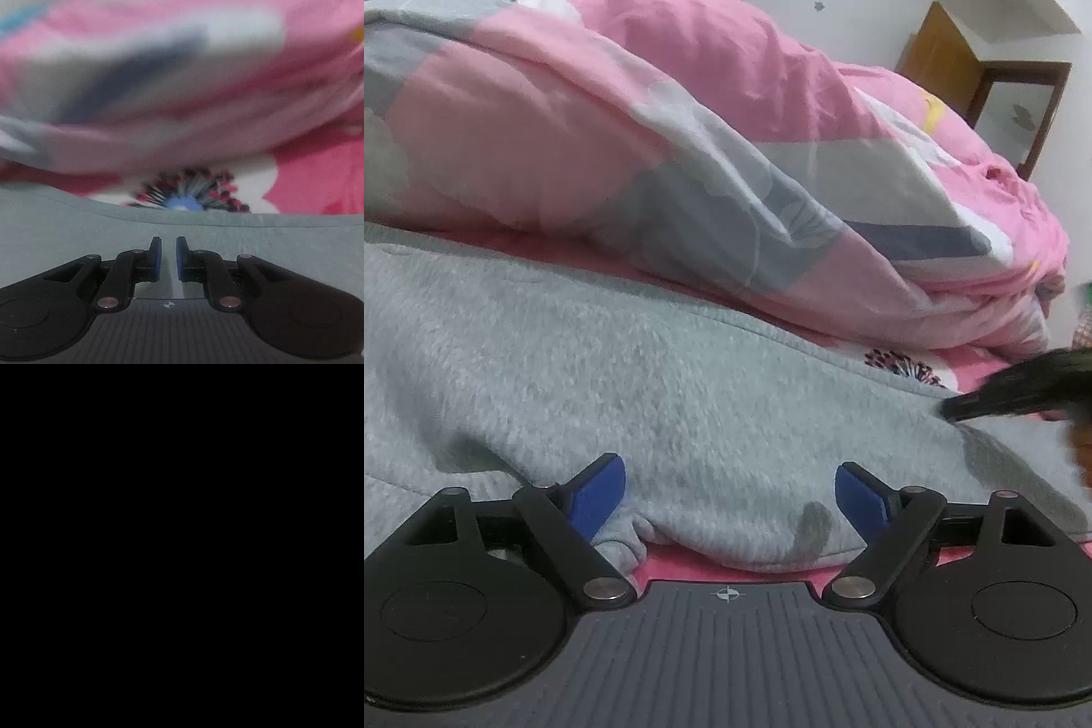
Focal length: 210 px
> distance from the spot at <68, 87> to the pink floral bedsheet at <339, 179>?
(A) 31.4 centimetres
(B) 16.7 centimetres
A
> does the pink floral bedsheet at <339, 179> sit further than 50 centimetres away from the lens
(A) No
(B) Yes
A
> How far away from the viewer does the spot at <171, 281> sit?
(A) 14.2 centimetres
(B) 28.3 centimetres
A
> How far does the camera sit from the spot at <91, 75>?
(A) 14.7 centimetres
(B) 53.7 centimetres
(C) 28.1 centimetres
A
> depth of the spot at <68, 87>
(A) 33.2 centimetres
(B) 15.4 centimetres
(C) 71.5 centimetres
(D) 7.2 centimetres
B
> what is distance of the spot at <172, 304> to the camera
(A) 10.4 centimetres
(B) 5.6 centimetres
B
